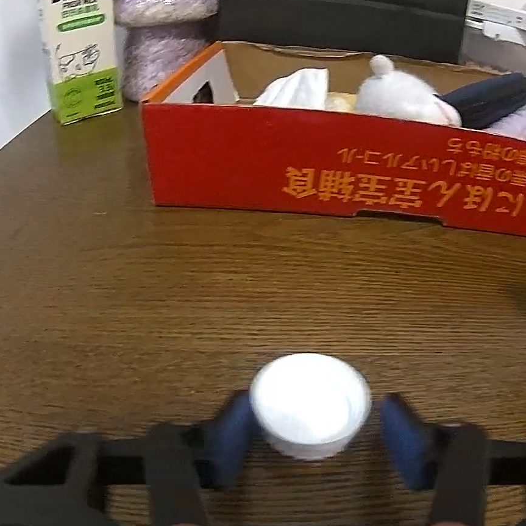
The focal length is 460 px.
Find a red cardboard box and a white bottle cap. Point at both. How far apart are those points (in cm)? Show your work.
Red cardboard box: pixel (228, 152), depth ≈ 25.3 cm
White bottle cap: pixel (309, 400), depth ≈ 14.5 cm
Difference in the image plane ≈ 12.6 cm
Depth difference = 25.3 - 14.5 = 10.8 cm
Distance = √(difference in the image plane² + depth difference²) = √(12.6² + 10.8²) = 16.6 cm
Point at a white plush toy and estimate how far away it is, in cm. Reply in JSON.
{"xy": [394, 94], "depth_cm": 23.8}
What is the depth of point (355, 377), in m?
0.153
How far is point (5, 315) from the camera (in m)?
0.195
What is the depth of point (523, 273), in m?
0.259
